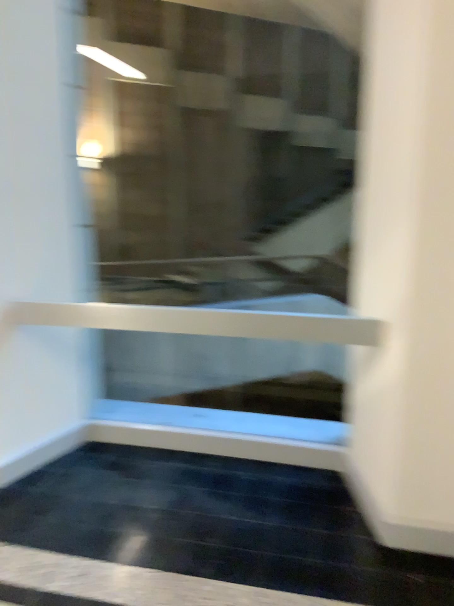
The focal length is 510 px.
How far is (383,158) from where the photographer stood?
215 centimetres

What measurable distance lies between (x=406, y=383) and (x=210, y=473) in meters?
1.22

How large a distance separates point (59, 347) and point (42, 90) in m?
1.41

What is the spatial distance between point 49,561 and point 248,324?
1.31 meters

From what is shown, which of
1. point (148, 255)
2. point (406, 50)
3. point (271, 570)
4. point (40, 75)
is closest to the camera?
point (406, 50)

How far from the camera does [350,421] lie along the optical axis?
2984 mm

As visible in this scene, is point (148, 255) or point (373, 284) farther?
point (148, 255)

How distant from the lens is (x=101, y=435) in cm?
311

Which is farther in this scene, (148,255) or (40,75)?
(148,255)

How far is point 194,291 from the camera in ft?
15.9

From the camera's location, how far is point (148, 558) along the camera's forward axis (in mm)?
2098

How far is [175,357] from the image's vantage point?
4.73 metres

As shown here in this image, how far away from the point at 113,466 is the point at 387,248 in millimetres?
1876

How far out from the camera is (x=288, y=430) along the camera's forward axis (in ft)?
9.77

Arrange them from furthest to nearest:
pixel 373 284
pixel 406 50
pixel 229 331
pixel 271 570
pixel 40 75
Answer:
pixel 40 75
pixel 229 331
pixel 373 284
pixel 271 570
pixel 406 50

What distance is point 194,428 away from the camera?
9.83ft

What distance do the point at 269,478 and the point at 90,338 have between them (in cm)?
156

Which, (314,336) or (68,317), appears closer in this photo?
(314,336)

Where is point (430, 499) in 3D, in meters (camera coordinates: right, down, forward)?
(0.87, 0.85, 2.16)

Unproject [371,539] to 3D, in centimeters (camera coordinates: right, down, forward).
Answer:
(63, 105, 223)

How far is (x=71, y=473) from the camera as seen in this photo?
2740 millimetres

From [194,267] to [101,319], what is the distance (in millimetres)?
2266

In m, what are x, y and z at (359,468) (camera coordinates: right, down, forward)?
(0.63, 0.80, 2.40)
